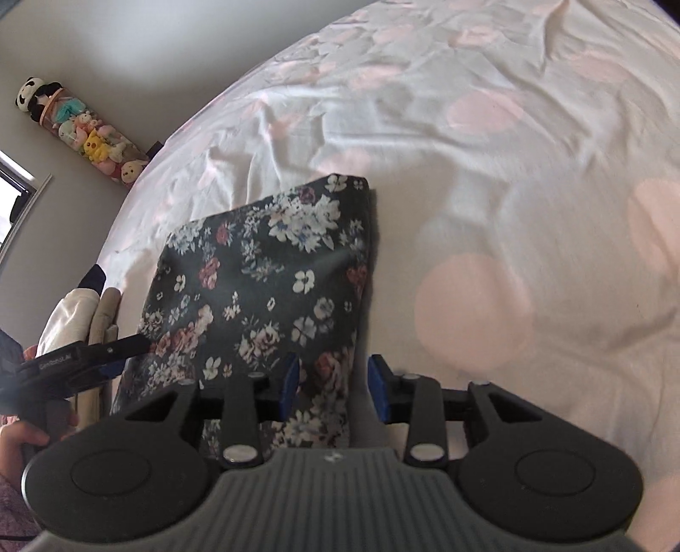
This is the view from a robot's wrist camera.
The folded floral garment at (259, 289) from pixel (423, 512), distance? In millimetres, please. Answer in JSON. -> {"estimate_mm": 174}
Checking: how far is the folded floral garment at (259, 289) from my camera right now? In millimetres, please. Answer in JSON. -> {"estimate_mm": 199}
Which is nearer to the camera, would you say: pixel (324, 154) or pixel (166, 358)? Answer in JSON. -> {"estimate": "pixel (166, 358)"}
What depth does the camera see pixel (310, 31) at? In millimetres, please. Answer in JSON. -> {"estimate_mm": 1236}
Depth of pixel (423, 512) from the viewer? In millimetres, please. Answer in JSON. -> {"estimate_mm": 40}
